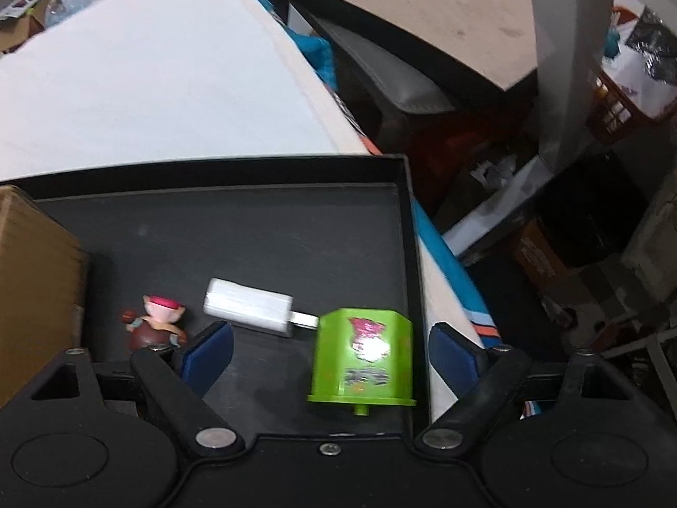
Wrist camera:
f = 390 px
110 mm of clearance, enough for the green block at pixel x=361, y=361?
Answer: yes
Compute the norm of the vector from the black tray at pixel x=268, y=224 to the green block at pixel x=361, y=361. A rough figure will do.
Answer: 119 mm
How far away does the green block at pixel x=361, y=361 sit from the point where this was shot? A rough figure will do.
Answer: 181 mm
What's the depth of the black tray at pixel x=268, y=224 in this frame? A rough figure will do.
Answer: 260 mm
